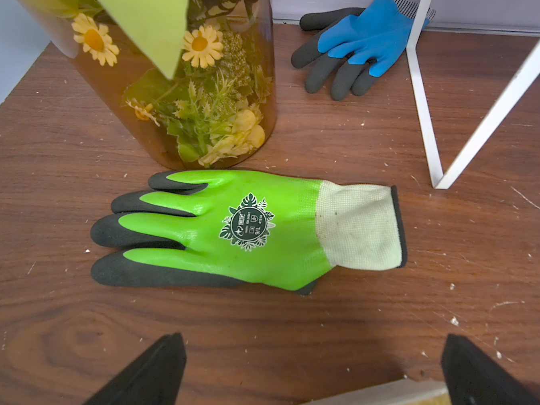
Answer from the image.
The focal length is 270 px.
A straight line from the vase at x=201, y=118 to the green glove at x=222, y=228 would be 81 millimeters long.
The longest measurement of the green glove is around 240 millimeters.
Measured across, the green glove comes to 88 millimeters.
